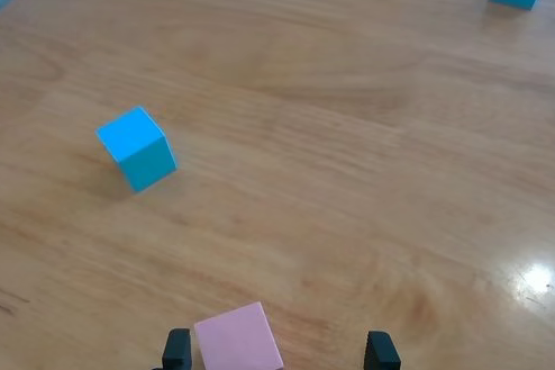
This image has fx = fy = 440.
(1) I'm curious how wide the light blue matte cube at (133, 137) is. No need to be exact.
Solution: Roughly 1 inch.
